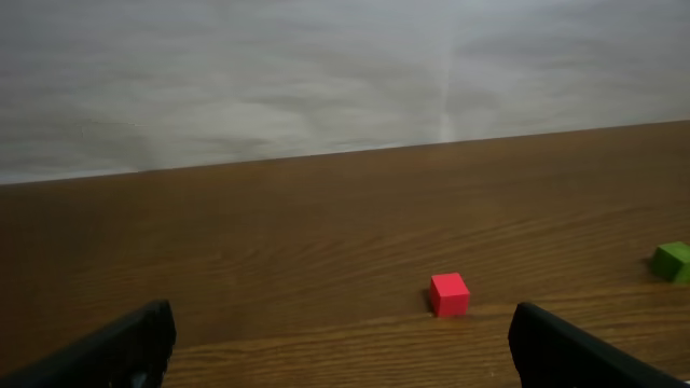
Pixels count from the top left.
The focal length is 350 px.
Prompt: Pick the nearer of the surface at (53, 154) and the surface at (433, 310).
Response: The surface at (433, 310)

Prompt: Compare the depth of the surface at (156, 247) and the surface at (509, 179). Which is farther?
Response: The surface at (509, 179)

Prompt: Let me know the depth of the surface at (584, 140). A rough figure will do. Don't use digits.
Response: Sixty-five centimetres

Prompt: how far the surface at (305, 219) from the surface at (53, 154)
A rough figure will do. Don't use digits.
Response: Forty-eight centimetres

Prompt: how far the surface at (305, 252) from the surface at (509, 179)
A rough figure will do. Don't use digits.
Response: Thirty-four centimetres

Prompt: Straight-line distance, the surface at (433, 310) to the surface at (584, 140)? A rough figure will do. Don't use digits.
Response: Fifty-four centimetres

